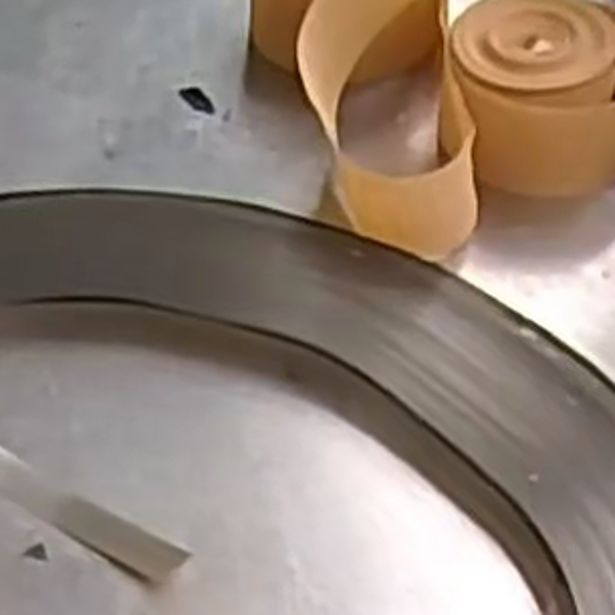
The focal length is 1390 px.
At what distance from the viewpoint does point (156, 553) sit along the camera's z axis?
309mm

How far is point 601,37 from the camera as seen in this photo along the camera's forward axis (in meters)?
0.377

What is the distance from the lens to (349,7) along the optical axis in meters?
0.380

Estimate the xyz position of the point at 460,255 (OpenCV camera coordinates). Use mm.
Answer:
(40, -13, 367)

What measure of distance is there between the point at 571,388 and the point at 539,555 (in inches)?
1.76

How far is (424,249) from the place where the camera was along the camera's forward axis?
0.359 metres

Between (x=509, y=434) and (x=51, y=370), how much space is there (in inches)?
4.44

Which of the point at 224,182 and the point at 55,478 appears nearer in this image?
the point at 55,478

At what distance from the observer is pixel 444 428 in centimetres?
32.3

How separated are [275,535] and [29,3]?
21.6 cm

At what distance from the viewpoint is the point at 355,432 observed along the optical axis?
327mm

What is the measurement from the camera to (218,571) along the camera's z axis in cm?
30.6

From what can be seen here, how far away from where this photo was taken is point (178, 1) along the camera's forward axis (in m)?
0.447

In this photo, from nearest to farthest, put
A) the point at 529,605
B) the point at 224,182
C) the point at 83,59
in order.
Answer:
the point at 529,605, the point at 224,182, the point at 83,59

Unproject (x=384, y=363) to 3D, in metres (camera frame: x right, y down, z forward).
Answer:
(0.018, 0.014, 0.338)

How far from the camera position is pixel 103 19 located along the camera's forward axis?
0.443 meters

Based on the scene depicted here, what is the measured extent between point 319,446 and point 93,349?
0.211ft

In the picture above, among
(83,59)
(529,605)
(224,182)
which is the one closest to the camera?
(529,605)

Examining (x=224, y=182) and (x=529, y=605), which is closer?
(x=529, y=605)

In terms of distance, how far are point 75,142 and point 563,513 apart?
0.182m

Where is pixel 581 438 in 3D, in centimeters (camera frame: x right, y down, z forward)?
(6.2, 3.0, 31.7)

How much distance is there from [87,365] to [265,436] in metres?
0.050
